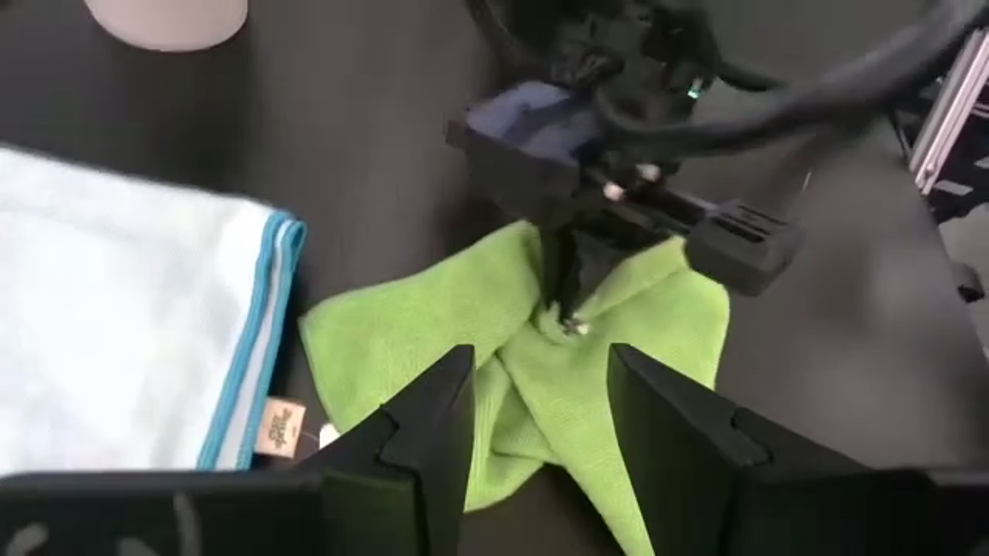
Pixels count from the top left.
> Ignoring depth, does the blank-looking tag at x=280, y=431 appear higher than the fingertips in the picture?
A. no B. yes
A
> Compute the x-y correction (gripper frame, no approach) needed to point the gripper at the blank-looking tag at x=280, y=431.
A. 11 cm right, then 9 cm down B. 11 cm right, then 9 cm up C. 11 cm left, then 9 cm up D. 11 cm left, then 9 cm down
D
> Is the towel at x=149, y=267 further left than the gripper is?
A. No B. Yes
B
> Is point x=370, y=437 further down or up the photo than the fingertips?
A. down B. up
A
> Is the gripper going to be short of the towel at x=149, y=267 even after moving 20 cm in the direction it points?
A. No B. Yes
A
